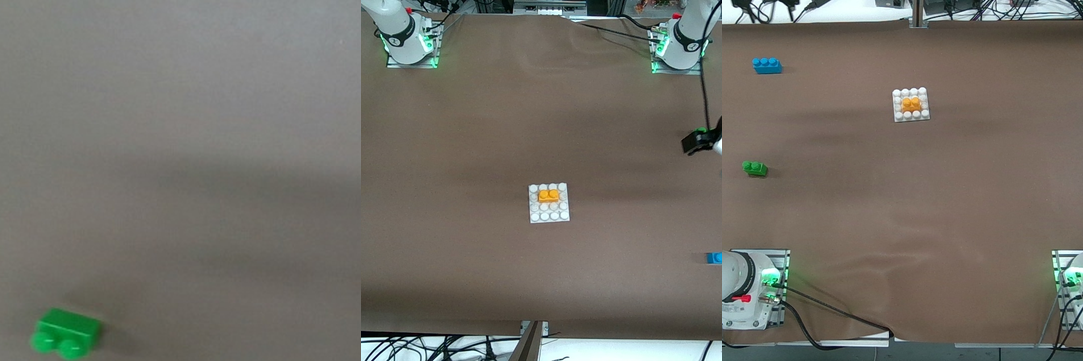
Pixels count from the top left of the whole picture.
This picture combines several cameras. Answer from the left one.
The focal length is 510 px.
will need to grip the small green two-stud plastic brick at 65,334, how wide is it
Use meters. I'd estimate 0.072 meters.
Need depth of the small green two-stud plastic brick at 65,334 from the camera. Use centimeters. Estimated at 58.2 centimeters.
